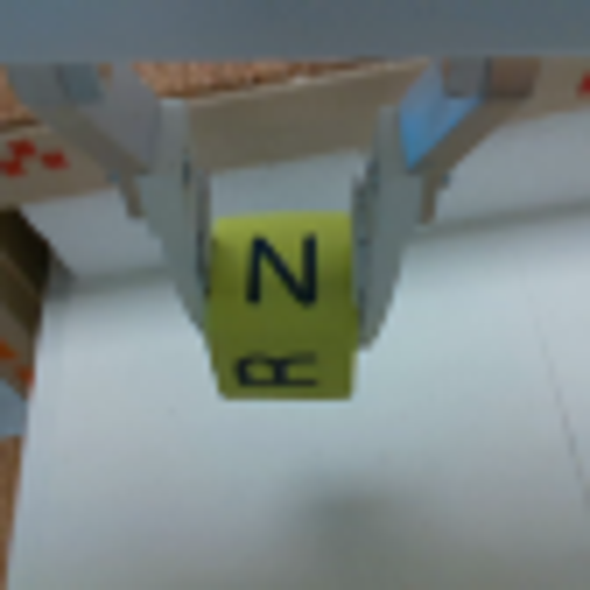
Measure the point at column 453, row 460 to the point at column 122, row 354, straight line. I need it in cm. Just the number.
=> 14
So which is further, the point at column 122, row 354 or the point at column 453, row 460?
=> point at column 122, row 354
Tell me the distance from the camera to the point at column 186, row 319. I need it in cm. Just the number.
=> 32
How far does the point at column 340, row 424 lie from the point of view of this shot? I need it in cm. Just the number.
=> 28
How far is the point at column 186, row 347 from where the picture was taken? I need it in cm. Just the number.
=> 31
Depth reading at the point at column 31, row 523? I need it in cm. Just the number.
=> 28
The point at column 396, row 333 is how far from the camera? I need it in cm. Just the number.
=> 30
